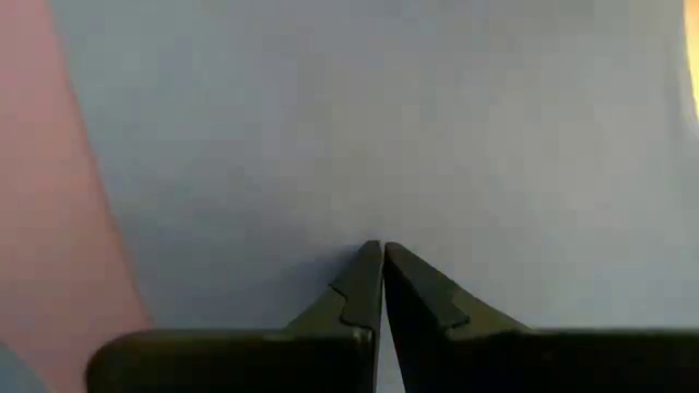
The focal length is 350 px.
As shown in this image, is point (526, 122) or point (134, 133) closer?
point (134, 133)

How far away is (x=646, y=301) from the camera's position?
14.4 centimetres

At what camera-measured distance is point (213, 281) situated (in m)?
0.091

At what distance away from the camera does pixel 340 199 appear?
10.4 cm

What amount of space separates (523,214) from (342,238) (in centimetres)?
6.9

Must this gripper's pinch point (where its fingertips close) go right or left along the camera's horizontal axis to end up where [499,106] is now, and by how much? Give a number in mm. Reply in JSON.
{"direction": "right", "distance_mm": 43}

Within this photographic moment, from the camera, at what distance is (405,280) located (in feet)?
0.257

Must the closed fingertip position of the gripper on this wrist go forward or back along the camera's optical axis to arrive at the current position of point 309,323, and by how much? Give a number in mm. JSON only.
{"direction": "back", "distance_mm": 51}

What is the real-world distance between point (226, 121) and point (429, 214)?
0.067 m

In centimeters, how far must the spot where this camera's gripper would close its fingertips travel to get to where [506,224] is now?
4.8

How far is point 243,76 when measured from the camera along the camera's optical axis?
0.097m

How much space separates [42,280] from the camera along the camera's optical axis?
0.257 ft

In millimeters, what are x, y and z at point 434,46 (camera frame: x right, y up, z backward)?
(28, 52, -119)

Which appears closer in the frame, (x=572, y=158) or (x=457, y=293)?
(x=457, y=293)

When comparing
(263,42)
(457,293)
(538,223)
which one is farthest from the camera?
(538,223)

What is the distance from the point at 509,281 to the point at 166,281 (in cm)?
10.8

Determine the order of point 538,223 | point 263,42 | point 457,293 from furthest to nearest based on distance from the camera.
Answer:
point 538,223
point 263,42
point 457,293

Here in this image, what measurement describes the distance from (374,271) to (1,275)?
8.1 cm

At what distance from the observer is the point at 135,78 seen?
8.8cm

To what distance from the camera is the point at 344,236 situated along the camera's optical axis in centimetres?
10.3

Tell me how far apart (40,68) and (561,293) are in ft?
0.562

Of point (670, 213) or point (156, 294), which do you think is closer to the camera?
point (156, 294)

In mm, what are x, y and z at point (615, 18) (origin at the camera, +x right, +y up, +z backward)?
(109, 75, -145)

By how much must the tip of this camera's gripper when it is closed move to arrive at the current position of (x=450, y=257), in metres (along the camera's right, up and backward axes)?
(0.022, 0.000, -0.006)

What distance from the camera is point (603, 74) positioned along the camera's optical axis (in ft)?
0.464

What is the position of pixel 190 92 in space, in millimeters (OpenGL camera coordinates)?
(-42, 28, -92)

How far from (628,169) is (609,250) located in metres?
0.034
